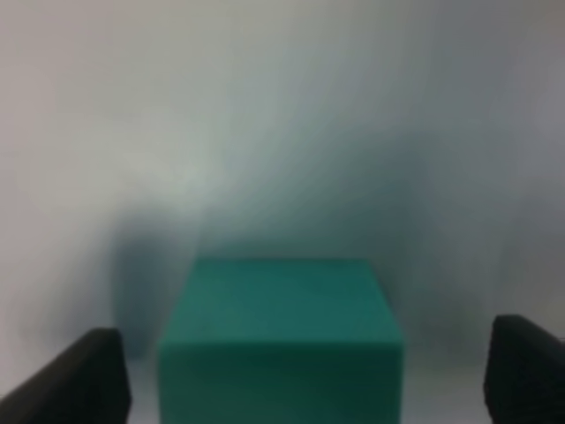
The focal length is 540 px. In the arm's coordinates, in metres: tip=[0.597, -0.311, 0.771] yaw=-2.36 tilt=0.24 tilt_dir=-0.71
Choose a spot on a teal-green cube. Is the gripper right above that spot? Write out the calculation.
Teal-green cube: pixel (305, 349)
Spot straight below the gripper: (295, 346)
Offset right in the picture ≈ 0.001 m
Offset up in the picture ≈ 0.007 m
Picture right, in the arm's axes = (cos(yaw), sin(yaw)) = (cos(-2.36), sin(-2.36)) = (-0.710, -0.704)
Picture up, in the arm's axes = (-sin(yaw), cos(yaw)) = (0.704, -0.710)
Move = offset right × picture right + offset up × picture up = 0.001 × (-0.710, -0.704) + 0.007 × (0.704, -0.710) = (0.004, -0.006) m
New position = tip + move = (0.597, -0.311) + (0.004, -0.006) = (0.601, -0.317) m
Distance to move = √(0.004² + (-0.006)²) = 0.007 m
Lined up (within 0.02 m)? 0.007 < 0.02, so yes
